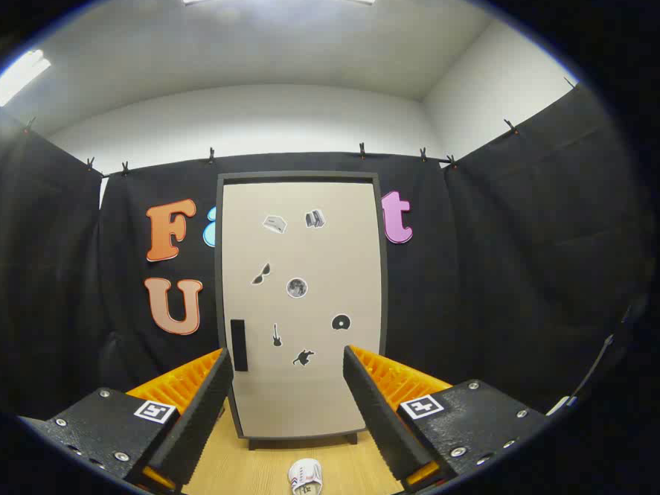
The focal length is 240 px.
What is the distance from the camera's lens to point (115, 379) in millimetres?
643

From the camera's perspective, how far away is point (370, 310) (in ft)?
1.70

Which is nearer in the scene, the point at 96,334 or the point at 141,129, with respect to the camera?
the point at 96,334

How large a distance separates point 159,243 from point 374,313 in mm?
956

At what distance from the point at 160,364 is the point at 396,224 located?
1421mm

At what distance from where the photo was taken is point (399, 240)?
1.23 metres

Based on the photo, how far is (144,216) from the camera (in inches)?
35.70

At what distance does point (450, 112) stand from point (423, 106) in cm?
43.8

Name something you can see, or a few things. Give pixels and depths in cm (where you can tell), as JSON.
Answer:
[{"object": "closed cabinet door", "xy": [300, 307], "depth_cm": 49.2}, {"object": "shoe", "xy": [305, 481]}]

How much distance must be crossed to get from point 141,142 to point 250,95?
101.0 cm

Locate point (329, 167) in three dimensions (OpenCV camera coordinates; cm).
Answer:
(0.8, -47.3, 119.6)

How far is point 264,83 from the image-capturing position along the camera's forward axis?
1664 mm

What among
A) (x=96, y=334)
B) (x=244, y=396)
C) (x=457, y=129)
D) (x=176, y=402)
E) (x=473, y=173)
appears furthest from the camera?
(x=457, y=129)

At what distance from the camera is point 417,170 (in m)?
1.32

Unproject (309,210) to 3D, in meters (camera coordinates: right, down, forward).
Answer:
(-0.044, -0.093, 0.523)

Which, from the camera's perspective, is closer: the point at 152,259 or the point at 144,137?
the point at 152,259

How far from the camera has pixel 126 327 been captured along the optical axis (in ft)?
2.58

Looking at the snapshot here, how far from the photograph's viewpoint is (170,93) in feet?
4.77
